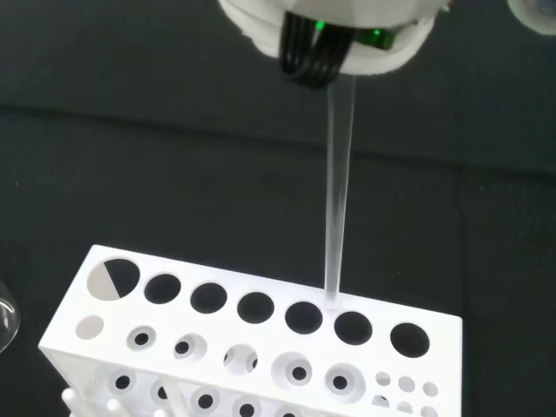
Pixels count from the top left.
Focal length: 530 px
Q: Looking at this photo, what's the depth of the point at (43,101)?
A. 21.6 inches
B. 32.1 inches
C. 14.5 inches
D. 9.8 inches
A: A. 21.6 inches
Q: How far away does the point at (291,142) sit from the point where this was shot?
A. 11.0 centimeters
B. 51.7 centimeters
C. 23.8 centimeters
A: B. 51.7 centimeters
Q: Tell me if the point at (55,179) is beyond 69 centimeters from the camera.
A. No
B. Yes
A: A. No
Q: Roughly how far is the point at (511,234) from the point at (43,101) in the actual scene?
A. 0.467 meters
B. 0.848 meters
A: A. 0.467 meters
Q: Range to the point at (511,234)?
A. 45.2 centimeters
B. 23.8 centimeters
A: A. 45.2 centimeters
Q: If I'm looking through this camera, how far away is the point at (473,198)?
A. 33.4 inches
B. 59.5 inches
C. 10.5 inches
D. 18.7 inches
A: D. 18.7 inches
